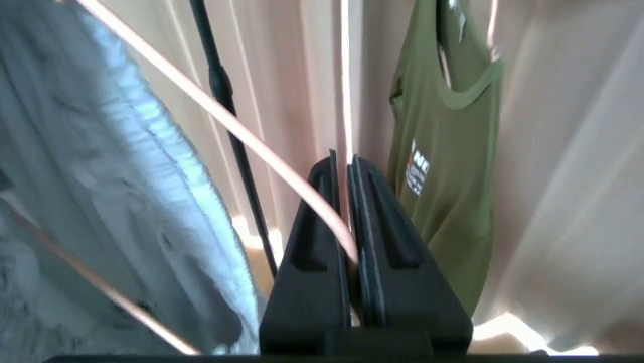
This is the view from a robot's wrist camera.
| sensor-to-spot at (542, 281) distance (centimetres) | 71.3 |
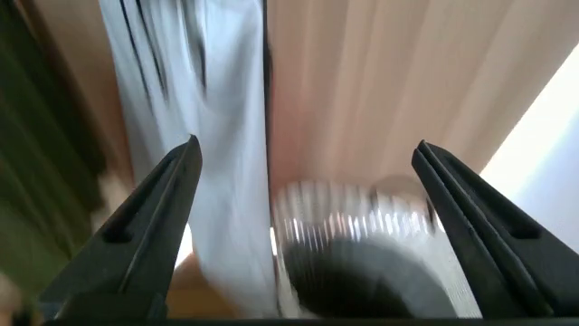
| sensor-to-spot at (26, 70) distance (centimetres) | 48.6 |
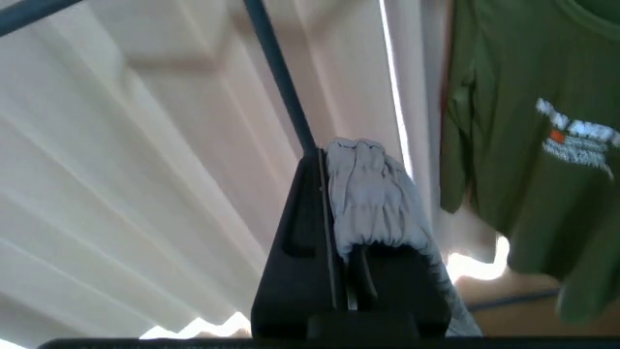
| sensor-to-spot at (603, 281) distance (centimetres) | 47.7 |
